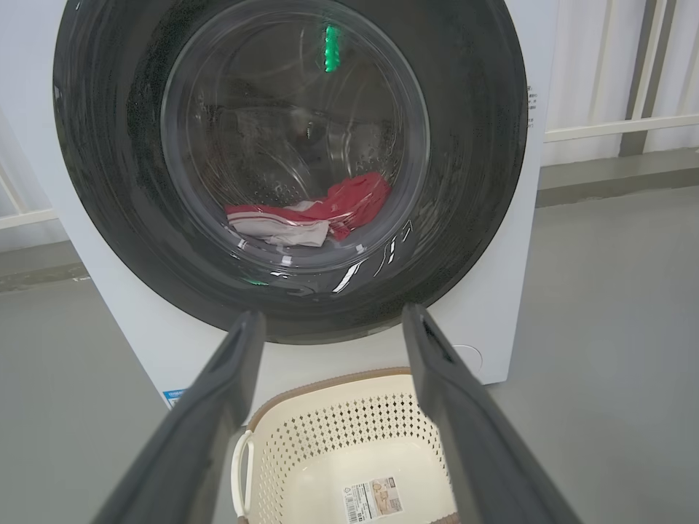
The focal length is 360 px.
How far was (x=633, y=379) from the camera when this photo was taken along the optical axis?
59.8 cm

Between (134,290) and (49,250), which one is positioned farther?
(49,250)

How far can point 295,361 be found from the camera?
536 mm

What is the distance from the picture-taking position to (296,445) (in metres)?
0.536

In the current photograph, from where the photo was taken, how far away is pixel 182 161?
0.404 metres

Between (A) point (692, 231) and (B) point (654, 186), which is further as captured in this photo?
(B) point (654, 186)

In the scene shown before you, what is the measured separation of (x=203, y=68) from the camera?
353 millimetres

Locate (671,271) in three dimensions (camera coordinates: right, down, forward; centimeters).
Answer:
(76.8, 2.2, 82.9)

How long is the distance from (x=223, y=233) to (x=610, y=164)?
146.6 cm

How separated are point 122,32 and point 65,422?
729mm

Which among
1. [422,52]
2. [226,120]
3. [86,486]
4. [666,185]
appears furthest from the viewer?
[666,185]

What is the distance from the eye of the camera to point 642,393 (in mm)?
573

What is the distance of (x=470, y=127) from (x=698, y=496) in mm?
551

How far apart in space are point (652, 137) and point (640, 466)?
133.8cm

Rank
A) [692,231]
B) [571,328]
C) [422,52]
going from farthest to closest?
[692,231]
[571,328]
[422,52]

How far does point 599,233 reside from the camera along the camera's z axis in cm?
101.7

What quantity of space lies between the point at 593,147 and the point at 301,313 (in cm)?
146.0

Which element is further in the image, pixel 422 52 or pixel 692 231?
pixel 692 231

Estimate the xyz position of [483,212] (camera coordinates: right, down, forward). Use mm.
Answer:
(148, -55, 393)

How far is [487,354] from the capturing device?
57.5 centimetres

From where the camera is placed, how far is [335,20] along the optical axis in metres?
0.330

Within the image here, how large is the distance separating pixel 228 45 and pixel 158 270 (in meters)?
0.254

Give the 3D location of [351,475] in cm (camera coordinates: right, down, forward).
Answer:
(0.2, 31.6, 52.5)
